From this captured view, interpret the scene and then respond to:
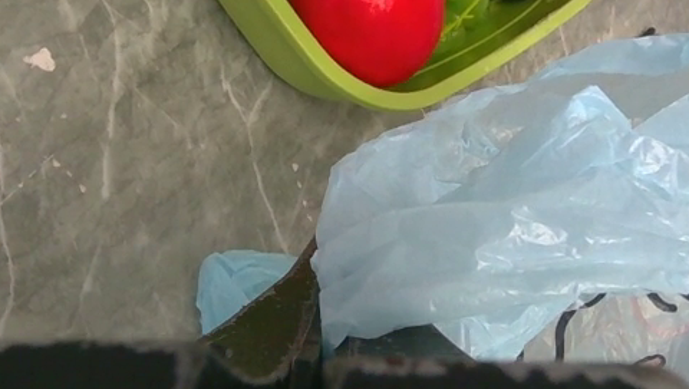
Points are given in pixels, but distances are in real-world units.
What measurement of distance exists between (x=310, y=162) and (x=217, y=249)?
7.3cm

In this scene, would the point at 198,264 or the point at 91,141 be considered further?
the point at 198,264

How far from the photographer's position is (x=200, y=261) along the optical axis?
317 mm

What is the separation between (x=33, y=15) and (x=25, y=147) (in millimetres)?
62

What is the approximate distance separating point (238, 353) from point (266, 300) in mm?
21

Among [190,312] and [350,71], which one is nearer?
[350,71]

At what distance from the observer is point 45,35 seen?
0.951 feet

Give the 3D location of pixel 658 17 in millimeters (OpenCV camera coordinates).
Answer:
(303, -171, 575)

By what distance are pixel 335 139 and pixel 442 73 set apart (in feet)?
0.25

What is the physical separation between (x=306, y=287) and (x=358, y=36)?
7.45 inches

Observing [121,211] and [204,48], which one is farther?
[204,48]

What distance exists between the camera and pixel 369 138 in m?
0.38

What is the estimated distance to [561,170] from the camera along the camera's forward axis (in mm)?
104

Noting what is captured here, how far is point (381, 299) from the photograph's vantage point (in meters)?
0.10

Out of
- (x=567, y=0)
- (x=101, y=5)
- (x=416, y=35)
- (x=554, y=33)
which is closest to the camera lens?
(x=416, y=35)

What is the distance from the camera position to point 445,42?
1.186ft

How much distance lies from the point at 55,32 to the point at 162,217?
0.329 ft

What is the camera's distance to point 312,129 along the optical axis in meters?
0.36

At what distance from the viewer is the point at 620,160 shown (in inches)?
4.16

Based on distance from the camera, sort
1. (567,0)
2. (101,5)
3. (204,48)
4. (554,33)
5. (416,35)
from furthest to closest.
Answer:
(554,33) → (567,0) → (204,48) → (101,5) → (416,35)

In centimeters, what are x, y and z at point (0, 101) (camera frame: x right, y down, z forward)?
(-15.1, -4.1, 27.7)

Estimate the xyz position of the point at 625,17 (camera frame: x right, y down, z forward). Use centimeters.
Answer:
(25.5, -16.1, 54.3)

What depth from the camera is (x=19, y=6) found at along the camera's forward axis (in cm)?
28.5
